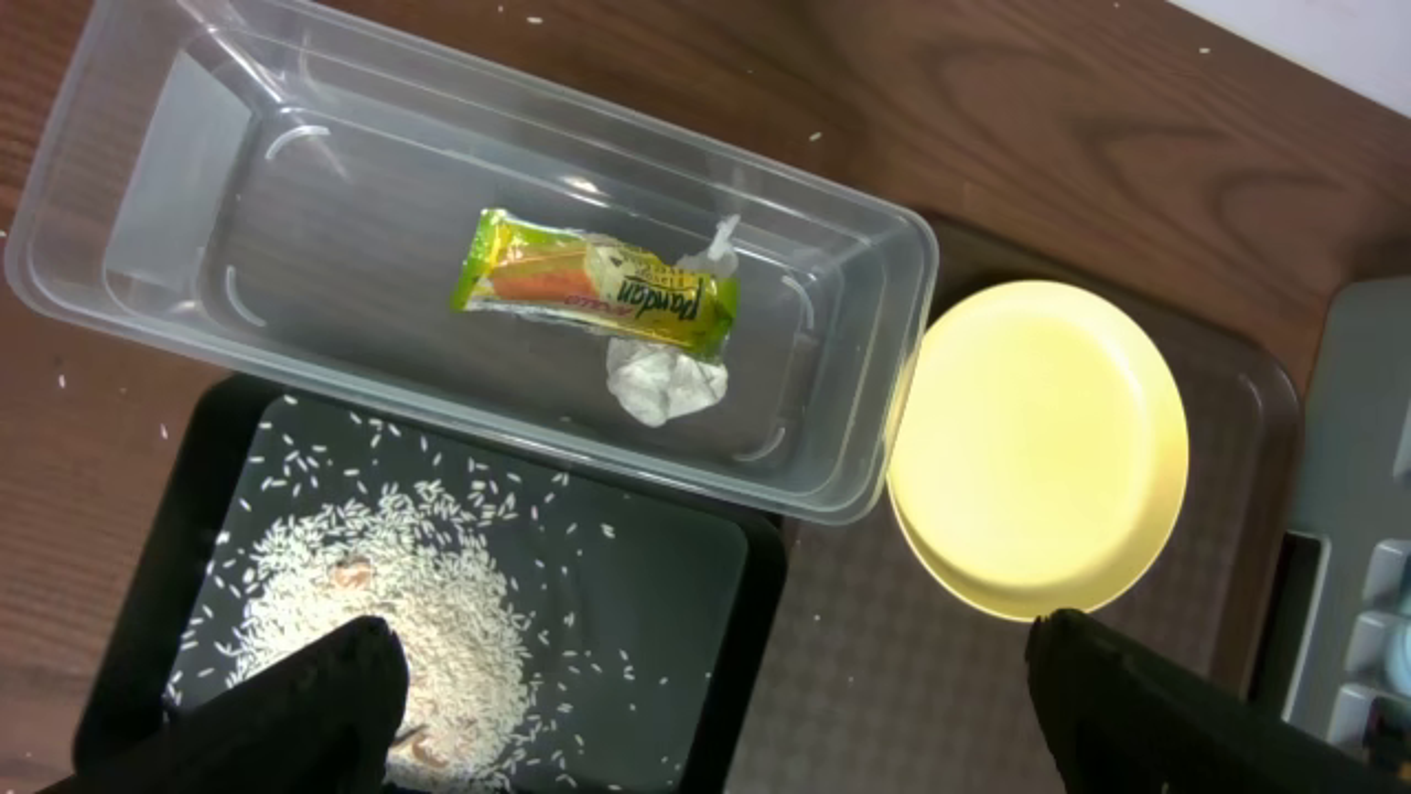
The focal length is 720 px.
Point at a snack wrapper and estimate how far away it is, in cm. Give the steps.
Pixel: (552, 274)
Endpoints: (468, 257), (734, 311)
Size in the image = √((734 − 468)² + (311 − 257)²) = 271 px
True size ≈ 13.3 cm
Distance = focal length × true size ÷ size in the image = 720 × 13.3 ÷ 271 = 35.3 cm
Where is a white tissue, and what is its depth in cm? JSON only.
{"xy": [664, 387], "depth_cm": 34.4}
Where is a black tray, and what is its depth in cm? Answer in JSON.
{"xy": [669, 592], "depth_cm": 37.3}
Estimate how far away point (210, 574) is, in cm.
33.5
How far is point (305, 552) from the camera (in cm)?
34.2
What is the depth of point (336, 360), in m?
0.349
